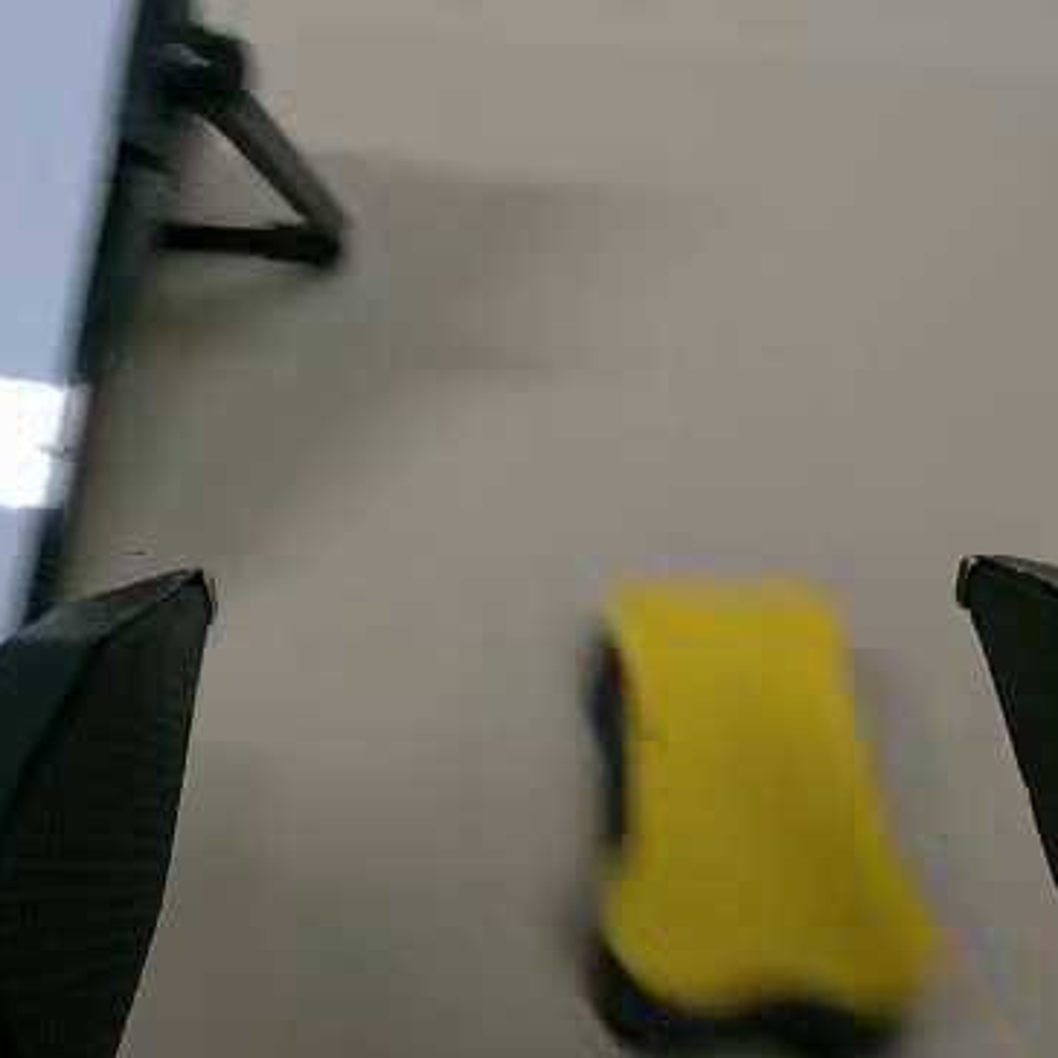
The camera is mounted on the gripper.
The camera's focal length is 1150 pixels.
the matt yellow eraser broader than 0.02m
Yes.
For this image, determine the depth of the matt yellow eraser. Measure in m.
The matt yellow eraser sits about 0.156m away.
